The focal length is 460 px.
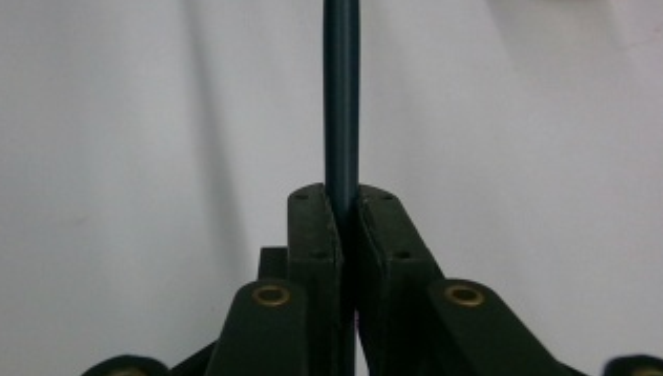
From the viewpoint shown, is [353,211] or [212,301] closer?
[353,211]

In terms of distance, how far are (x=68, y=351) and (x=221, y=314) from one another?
4.6 cm

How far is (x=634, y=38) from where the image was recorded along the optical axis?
0.918 feet

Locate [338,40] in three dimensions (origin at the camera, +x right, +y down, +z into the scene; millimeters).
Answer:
(1, -26, 81)

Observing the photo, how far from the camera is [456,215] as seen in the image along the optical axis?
19.3 cm

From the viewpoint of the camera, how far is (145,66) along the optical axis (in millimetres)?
169

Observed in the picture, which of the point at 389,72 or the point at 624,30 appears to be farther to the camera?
the point at 624,30

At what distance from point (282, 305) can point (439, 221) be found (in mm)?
135

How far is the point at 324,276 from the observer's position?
72 millimetres

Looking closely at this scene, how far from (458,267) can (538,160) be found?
0.239ft

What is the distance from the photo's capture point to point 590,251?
21.1cm

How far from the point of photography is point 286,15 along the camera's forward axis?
20.0 centimetres

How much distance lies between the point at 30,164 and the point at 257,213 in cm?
7.7

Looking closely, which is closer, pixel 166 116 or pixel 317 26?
pixel 166 116

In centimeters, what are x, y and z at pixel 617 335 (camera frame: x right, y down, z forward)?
(12.1, 6.2, 20.0)

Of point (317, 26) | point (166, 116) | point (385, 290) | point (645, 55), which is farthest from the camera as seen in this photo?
point (645, 55)

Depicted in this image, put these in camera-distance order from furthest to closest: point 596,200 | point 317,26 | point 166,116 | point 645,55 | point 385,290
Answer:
point 645,55, point 596,200, point 317,26, point 166,116, point 385,290

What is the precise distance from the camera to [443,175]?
0.651 ft

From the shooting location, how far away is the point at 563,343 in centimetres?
18.9

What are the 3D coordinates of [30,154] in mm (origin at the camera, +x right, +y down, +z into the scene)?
(-100, -11, 144)

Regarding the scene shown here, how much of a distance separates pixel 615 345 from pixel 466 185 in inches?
3.57

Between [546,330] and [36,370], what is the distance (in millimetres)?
183

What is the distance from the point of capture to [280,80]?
0.613 feet
